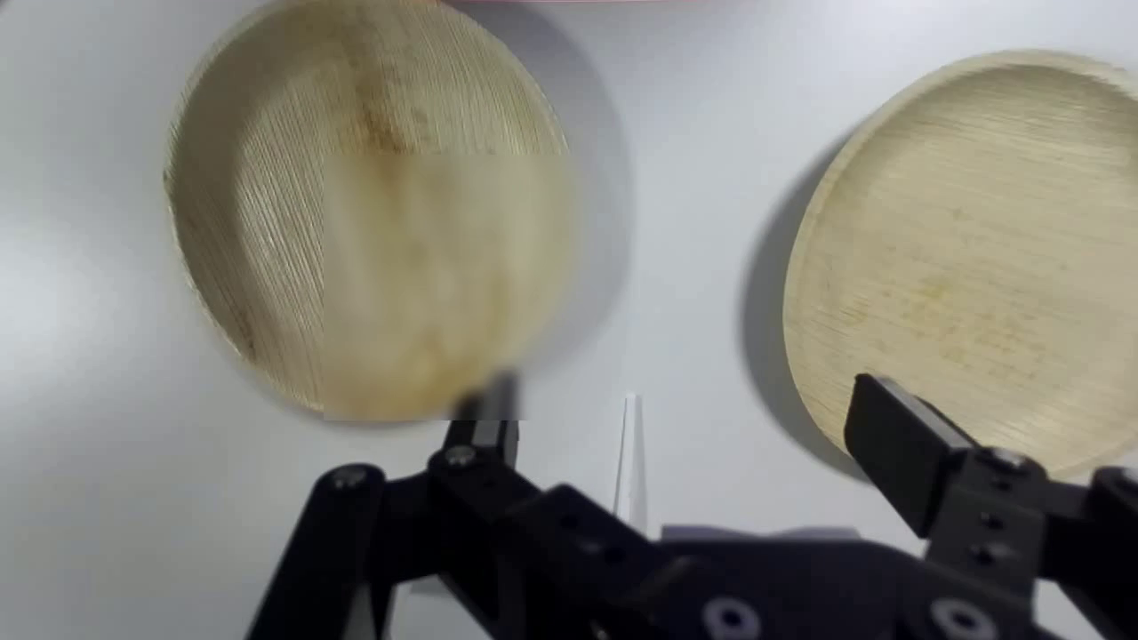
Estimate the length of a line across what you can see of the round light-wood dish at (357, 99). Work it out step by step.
Real span ≈ 24.6 cm
Edge pixels: (171, 210), (572, 210)
Apparent span = 572 - 171 = 401 px
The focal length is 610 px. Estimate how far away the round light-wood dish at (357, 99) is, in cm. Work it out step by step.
Distance from the camera = focal length × real span / apparent span = 610 × 24.6 / 401 = 37.4 cm
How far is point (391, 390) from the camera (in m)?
0.383
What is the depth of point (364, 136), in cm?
37.3
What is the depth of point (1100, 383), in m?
0.361
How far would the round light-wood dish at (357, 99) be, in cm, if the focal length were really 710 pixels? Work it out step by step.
Distance from the camera = focal length × real span / apparent span = 710 × 24.6 / 401 = 43.6 cm
